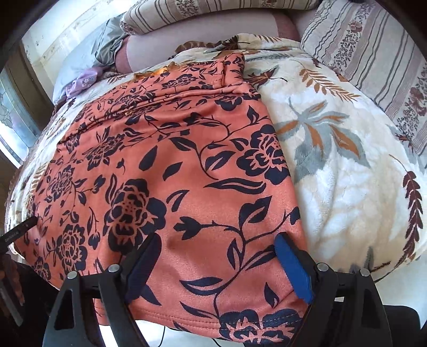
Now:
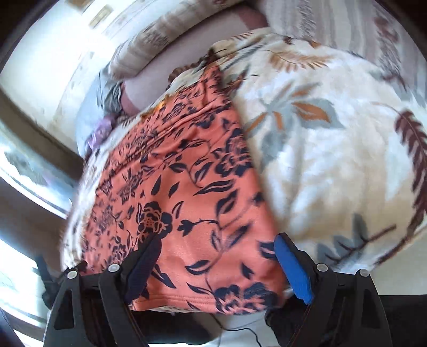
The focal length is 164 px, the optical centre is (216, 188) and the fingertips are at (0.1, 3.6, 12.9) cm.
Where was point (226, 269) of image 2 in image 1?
[244, 291]
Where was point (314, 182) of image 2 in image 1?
[345, 211]
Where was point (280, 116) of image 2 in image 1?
[315, 132]
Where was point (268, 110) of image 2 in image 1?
[300, 119]
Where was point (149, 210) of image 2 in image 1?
[132, 190]
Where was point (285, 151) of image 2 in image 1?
[324, 171]
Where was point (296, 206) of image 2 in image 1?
[327, 230]
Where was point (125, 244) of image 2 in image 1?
[85, 227]
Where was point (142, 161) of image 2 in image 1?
[129, 122]
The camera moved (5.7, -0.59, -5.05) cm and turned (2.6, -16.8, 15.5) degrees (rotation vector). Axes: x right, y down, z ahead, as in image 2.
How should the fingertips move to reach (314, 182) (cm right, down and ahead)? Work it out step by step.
Match in image 1: (345, 211)
Lens distortion: too large to triangulate
Estimated depth ≈ 12.3 cm
Right of the camera ≈ 8.4 cm
Down from the camera ≈ -0.5 cm
Offset = (right, down, depth) − fingertips = (8.4, -0.5, 12.3) − (0.1, 3.6, 12.9) = (8.3, -4.1, -0.6) cm
Is that point where the fingertips would close? no
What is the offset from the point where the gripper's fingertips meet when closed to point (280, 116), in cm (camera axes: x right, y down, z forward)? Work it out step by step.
Match in image 1: (315, 132)
Lens distortion: too large to triangulate
Estimated depth ≈ 17.2 cm
Right of the camera ≈ 7.7 cm
Down from the camera ≈ -8.5 cm
Offset = (right, down, depth) − fingertips = (7.7, -8.5, 17.2) − (0.1, 3.6, 12.9) = (7.6, -12.1, 4.3) cm
Is that point where the fingertips would close? no
